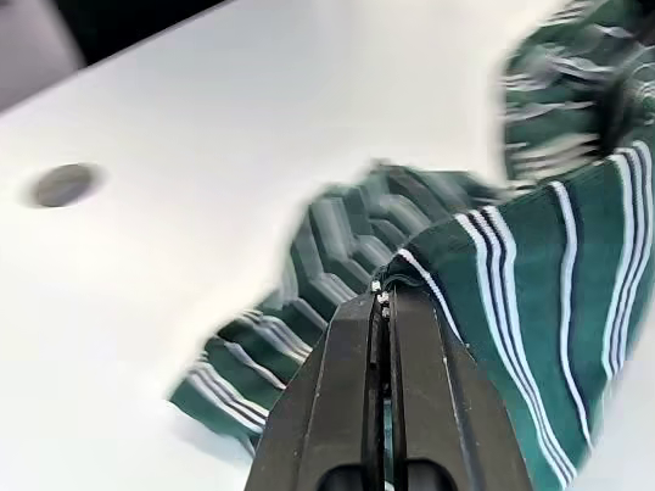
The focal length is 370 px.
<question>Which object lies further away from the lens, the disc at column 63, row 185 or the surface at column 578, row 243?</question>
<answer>The disc at column 63, row 185</answer>
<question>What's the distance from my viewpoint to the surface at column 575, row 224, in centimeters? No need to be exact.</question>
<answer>11cm</answer>
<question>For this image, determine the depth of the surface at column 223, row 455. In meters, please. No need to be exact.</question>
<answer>0.17m</answer>
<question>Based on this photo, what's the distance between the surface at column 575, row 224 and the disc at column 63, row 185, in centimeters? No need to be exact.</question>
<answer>36cm</answer>
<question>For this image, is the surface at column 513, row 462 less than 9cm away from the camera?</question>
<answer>Yes</answer>
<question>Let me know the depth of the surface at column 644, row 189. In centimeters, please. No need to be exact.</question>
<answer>11cm</answer>
